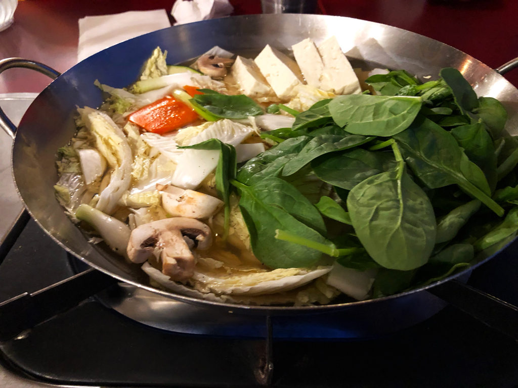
Of the two, the chopped cabbage at pixel (111,153) and the green leafy vegetable at pixel (393,219), the farther is the chopped cabbage.
A grasp on the green leafy vegetable at pixel (393,219) requires a jaw opening of about 0.051 m.
Measured across, the sliced tofu at pixel (337,69) comes to 0.029 m.
Side to side, the width of the mushroom cap at pixel (170,244) is about 0.049 m.
